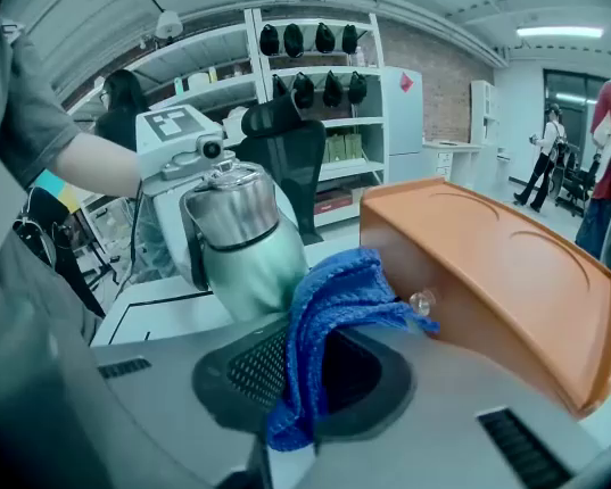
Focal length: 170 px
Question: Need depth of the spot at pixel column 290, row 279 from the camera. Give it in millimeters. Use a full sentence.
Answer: Looking through the camera, the spot at pixel column 290, row 279 is about 107 mm away.

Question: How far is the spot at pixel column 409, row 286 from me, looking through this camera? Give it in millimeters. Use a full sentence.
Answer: The camera sees the spot at pixel column 409, row 286 at a depth of 139 mm.

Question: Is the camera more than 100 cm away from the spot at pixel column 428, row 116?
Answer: Yes

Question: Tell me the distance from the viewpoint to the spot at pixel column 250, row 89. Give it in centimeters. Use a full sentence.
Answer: The depth of the spot at pixel column 250, row 89 is 106.2 cm.

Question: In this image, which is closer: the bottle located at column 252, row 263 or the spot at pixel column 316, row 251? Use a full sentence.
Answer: Of the bottle located at column 252, row 263 and the spot at pixel column 316, row 251, the one in front from the camera's view is the bottle located at column 252, row 263.

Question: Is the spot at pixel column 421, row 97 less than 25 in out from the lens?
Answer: No

